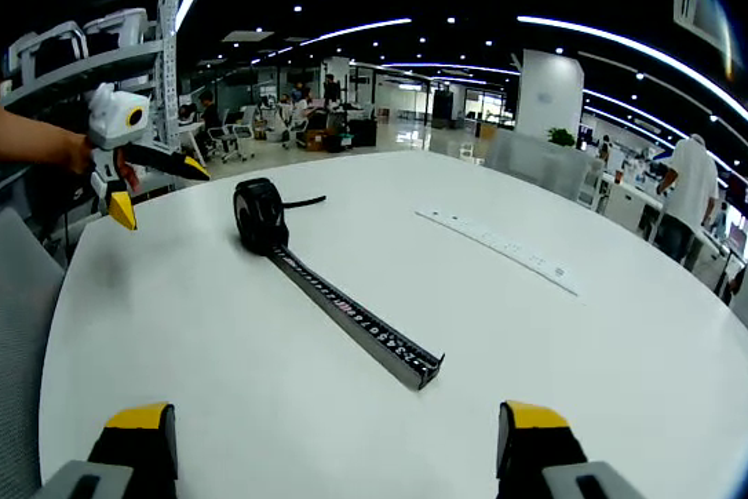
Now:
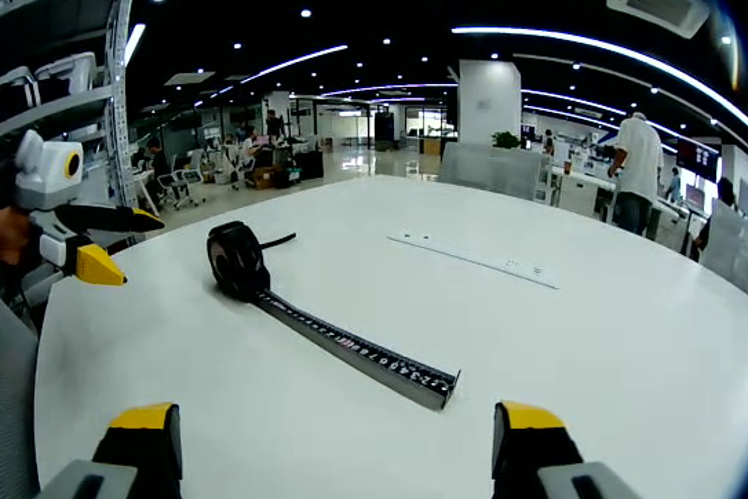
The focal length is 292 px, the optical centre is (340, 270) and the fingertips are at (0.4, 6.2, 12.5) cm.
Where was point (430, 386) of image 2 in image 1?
[412, 363]
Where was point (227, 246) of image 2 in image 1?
[250, 200]
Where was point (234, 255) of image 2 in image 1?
[256, 209]
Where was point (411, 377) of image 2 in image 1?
[396, 351]
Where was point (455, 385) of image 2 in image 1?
[437, 368]
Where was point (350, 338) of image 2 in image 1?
[349, 303]
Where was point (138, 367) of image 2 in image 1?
[150, 306]
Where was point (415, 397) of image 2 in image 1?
[395, 372]
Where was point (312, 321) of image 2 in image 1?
[317, 281]
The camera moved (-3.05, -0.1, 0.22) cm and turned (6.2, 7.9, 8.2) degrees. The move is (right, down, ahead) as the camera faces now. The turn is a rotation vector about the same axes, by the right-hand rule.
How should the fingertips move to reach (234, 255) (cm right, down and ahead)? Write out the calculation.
Same point in image 1: (256, 209)
Lens distortion: small
Corrected for the turn = (256, 209) rotated by (-6.2, -7.9, -8.2) degrees = (206, 255)
Shift in x = 206 - 234 = -28 px
Pixels from centre = 206 - 340 = -134 px
Depth = (focal length * move right - pixels from centre * move ahead) / shift = (292 * (-3.05) - (-134) * 0.22) / (-28) = (-890.6 - (-29.48)) / (-28) = -861.12 / (-28) = 30.8 cm
Right of the camera: about -11.7 cm
Down from the camera: about -1.7 cm
Offset = (right, down, depth) - fingertips = (-11.7, -1.7, 30.8) - (0.4, 6.2, 12.5) = (-12.1, -7.9, 18.3) cm
Would closing now pinch that exact spot? no
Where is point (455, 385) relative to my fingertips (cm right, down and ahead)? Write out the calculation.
Same point in image 1: (437, 368)
Lens distortion: too large to triangulate
Depth by eye: about 19.8 cm
Right of the camera: about 8.7 cm
Down from the camera: about 8.7 cm
Offset = (right, down, depth) - fingertips = (8.7, 8.7, 19.8) - (0.4, 6.2, 12.5) = (8.3, 2.5, 7.3) cm
Would closing now pinch that exact spot? no
